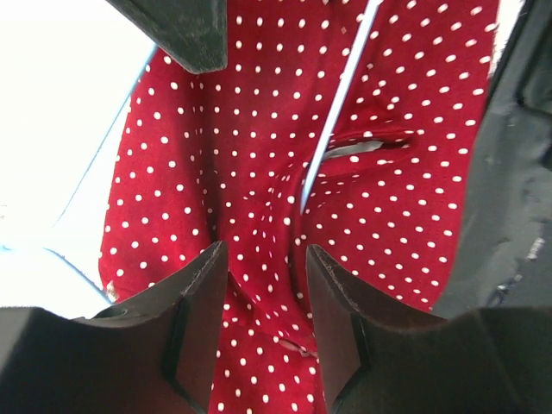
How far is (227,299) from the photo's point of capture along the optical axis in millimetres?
204

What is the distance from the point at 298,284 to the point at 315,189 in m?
0.06

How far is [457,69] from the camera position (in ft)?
0.62

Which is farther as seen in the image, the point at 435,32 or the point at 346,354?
the point at 435,32

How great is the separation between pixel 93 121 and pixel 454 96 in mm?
229

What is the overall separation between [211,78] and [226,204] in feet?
0.24

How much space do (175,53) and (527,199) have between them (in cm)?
22.5

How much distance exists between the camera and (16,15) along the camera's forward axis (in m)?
0.21

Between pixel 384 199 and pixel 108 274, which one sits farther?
pixel 384 199

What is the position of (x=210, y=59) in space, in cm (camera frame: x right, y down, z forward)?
(-1.8, -4.6, 10.1)

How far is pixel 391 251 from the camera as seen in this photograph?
211mm

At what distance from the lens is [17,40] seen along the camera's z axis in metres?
0.22

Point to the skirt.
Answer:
(259, 155)

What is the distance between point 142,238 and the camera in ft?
0.60

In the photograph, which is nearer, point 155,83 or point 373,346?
point 373,346

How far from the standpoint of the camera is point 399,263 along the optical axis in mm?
212

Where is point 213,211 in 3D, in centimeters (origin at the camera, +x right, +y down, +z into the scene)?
(-3.3, 0.1, 20.2)

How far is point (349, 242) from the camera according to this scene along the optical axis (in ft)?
0.69
